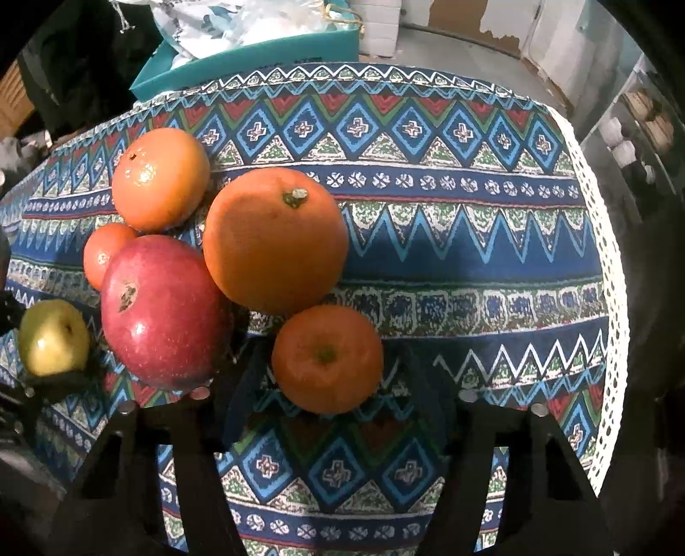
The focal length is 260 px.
the smaller orange located at (105, 252) range from camera - 0.108 m
measured depth of the red apple located at (163, 312) - 0.085 m
camera-to-small orange located at (328, 359) distance - 0.089 m
